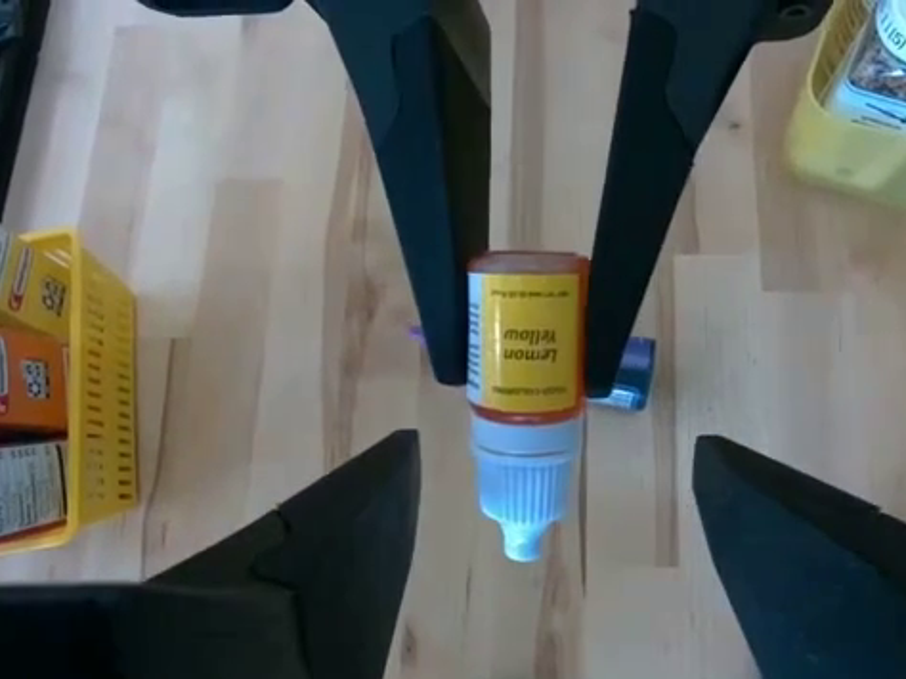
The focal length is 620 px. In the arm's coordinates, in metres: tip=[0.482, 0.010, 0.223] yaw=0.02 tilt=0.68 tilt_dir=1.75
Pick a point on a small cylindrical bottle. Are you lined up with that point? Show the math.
Small cylindrical bottle: at (524, 284)
Where the gripper would land if it went straight down: (559, 457)
Offset right in the image ≈ -0.003 m
Offset up in the image ≈ 0.019 m
Image right, in the arm's axes = (cos(yaw), sin(yaw)) = (cos(0.02), sin(0.02)) = (1.000, 0.020)
Image up, in the arm's axes = (-sin(yaw), cos(yaw)) = (-0.020, 1.000)
Move = offset right × image right + offset up × image up = -0.003 × (1.000, 0.020) + 0.019 × (-0.020, 1.000) = (-0.003, 0.019) m
Target = tip + move = (0.482, 0.010) + (-0.003, 0.019) = (0.479, 0.029) m
Length of the move = √((-0.003)² + 0.019²) = 0.019 m
Lined up (within 0.02 m)? 0.019 < 0.02, so yes
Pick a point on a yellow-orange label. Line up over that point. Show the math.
Yellow-orange label: at (524, 333)
Where the gripper would land if it went straight down: (559, 457)
Offset right in the image ≈ -0.004 m
Offset up in the image ≈ 0.013 m
Image right, in the arm's axes = (cos(yaw), sin(yaw)) = (cos(0.02), sin(0.02)) = (1.000, 0.020)
Image up, in the arm's axes = (-sin(yaw), cos(yaw)) = (-0.020, 1.000)
Move = offset right × image right + offset up × image up = -0.004 × (1.000, 0.020) + 0.013 × (-0.020, 1.000) = (-0.004, 0.013) m
Target = tip + move = (0.482, 0.010) + (-0.004, 0.013) = (0.478, 0.023) m
Length of the move = √((-0.004)² + 0.013²) = 0.014 m
Lined up before moving (within 0.02 m)? 0.014 < 0.02, so yes
